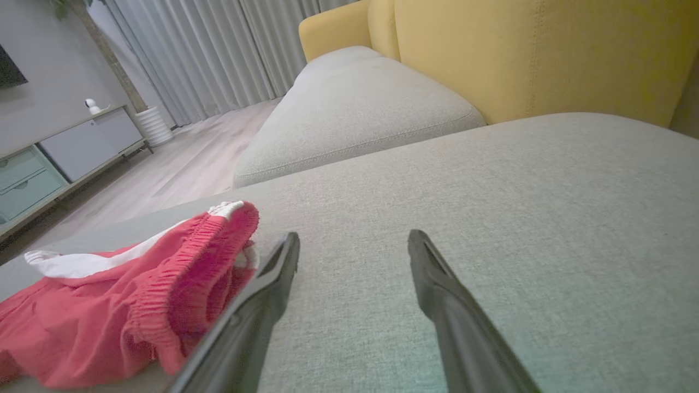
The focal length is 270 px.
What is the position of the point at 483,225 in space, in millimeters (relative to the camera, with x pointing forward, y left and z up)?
(199, -99, -5)

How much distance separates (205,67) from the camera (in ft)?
10.549

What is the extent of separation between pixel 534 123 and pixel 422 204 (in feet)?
0.755

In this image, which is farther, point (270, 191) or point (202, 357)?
point (270, 191)

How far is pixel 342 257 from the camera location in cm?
20.5

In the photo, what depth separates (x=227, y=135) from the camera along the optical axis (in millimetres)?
2425

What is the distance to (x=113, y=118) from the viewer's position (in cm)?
225.5

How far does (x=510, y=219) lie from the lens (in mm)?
198

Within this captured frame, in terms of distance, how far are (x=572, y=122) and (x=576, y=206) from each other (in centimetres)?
19.3

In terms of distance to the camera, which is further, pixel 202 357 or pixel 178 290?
pixel 178 290

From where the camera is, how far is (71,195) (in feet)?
7.179

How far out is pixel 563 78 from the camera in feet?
1.348

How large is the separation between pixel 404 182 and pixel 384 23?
1.561 metres

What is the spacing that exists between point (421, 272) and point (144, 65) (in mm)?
4383

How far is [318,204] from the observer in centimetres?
27.6

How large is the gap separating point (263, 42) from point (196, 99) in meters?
1.131

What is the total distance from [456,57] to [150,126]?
10.465 ft

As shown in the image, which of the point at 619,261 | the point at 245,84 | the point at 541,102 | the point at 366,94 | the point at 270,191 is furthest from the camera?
the point at 245,84

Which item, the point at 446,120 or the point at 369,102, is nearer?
the point at 446,120

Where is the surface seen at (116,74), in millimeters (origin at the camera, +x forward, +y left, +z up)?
(2547, 2297, 1423)

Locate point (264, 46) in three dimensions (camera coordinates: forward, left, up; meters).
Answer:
(3.115, 1.005, 2.020)

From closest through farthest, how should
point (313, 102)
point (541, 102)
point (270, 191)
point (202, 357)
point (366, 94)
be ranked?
point (202, 357) < point (270, 191) < point (541, 102) < point (366, 94) < point (313, 102)

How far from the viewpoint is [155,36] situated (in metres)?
2.998
